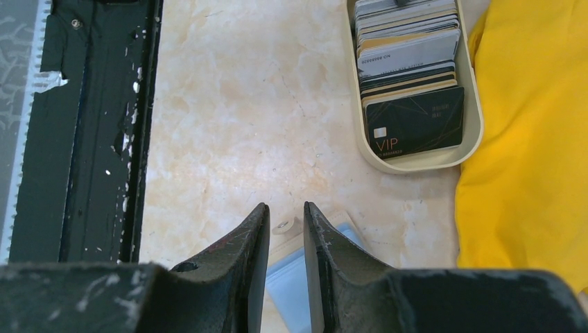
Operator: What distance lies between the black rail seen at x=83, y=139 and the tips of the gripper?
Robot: 280 millimeters.
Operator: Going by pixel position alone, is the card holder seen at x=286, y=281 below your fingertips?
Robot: Yes.
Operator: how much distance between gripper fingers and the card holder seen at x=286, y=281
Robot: 150 millimeters.
